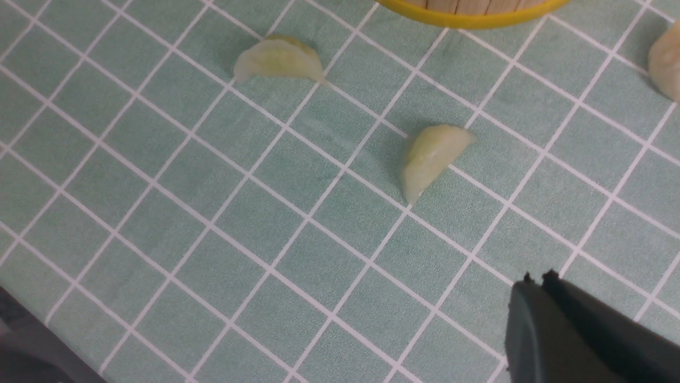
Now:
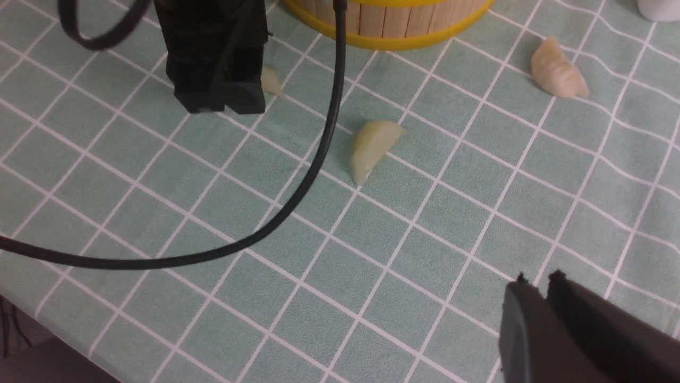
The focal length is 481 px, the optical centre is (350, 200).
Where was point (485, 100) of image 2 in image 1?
[582, 101]
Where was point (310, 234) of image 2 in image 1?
[347, 260]
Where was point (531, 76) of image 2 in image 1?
[646, 72]
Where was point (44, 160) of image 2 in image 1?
[55, 147]
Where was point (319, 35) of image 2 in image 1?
[375, 5]
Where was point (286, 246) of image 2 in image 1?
[318, 271]
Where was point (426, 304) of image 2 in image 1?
[480, 358]
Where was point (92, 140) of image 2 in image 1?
[107, 127]
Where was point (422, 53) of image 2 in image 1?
[505, 34]
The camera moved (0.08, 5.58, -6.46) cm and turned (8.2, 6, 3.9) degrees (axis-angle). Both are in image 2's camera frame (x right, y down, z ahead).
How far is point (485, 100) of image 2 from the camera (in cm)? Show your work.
In image 1: (582, 101)
Lens distortion: small
Without the rotation = (582, 101) rotated by (-8.2, -6, -3.9) degrees = (514, 161)
Shift in y = 161 - 100 = 61 px
Pixels from centre = 161 - 200 = -39 px
Depth = (focal length * move down - pixels from centre * move ahead) / shift = (481 * 5.58 - (-39) * (-6.46)) / 61 = (2683.98 - 251.94) / 61 = 2432.04 / 61 = 39.9 cm
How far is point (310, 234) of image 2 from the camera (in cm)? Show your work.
In image 1: (347, 260)
Lens distortion: small
Without the rotation = (347, 260) rotated by (-8.2, -6, -3.9) degrees = (302, 334)
Shift in y = 334 - 234 = 100 px
Pixels from centre = 334 - 200 = 134 px
Depth = (focal length * move down - pixels from centre * move ahead) / shift = (481 * 5.58 - 134 * (-6.46)) / 100 = (2683.98 - (-865.64)) / 100 = 3549.62 / 100 = 35.5 cm
